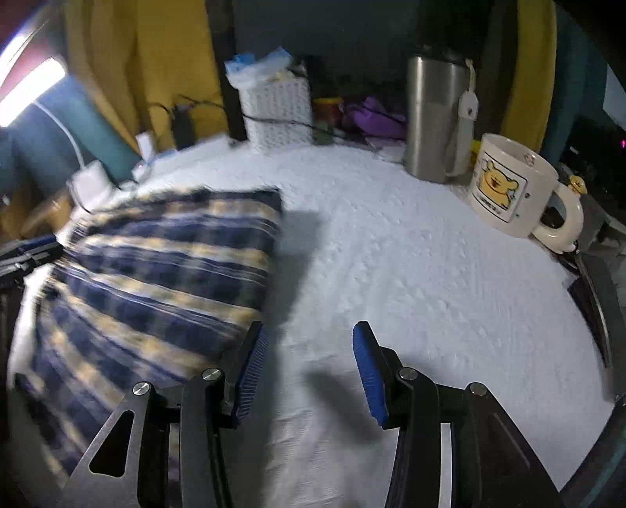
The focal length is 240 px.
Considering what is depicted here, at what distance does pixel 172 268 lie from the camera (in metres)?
0.157

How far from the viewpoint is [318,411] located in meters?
0.114

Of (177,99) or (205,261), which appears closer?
(205,261)

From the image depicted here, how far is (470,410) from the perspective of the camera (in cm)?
5.1

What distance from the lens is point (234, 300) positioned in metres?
0.146

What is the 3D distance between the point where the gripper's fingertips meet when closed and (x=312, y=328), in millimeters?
19

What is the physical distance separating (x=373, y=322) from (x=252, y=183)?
21.8 centimetres

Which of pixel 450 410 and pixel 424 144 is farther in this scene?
pixel 424 144

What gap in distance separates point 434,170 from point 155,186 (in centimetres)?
39.9

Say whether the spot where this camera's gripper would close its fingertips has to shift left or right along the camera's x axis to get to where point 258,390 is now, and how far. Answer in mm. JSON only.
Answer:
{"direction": "left", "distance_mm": 30}

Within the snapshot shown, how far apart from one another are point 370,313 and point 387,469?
0.097 m

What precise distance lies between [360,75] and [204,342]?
0.519 metres

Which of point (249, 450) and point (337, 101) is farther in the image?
point (337, 101)

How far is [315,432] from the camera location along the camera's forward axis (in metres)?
0.106

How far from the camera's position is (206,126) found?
0.366 m

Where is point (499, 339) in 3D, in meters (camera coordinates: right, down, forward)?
(0.129, 0.048, 0.122)

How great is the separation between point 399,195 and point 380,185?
0.089 ft

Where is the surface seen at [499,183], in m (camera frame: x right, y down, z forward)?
(0.180, -0.081, 0.166)

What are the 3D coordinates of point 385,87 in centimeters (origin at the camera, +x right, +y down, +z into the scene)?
(15.7, -37.4, 37.8)

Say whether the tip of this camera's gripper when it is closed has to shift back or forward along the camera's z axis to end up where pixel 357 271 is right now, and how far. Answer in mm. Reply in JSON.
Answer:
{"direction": "forward", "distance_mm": 45}

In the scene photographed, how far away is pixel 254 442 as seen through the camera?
0.103 metres

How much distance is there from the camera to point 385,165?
11.10 inches

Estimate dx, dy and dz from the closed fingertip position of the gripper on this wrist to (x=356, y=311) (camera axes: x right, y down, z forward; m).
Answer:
(0.029, -0.010, 0.024)

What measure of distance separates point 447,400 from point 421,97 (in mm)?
263

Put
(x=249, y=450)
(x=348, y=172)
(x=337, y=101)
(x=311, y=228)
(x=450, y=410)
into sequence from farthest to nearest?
1. (x=337, y=101)
2. (x=348, y=172)
3. (x=311, y=228)
4. (x=249, y=450)
5. (x=450, y=410)

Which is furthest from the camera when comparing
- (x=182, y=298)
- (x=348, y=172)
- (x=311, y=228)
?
(x=348, y=172)

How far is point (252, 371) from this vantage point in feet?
0.282
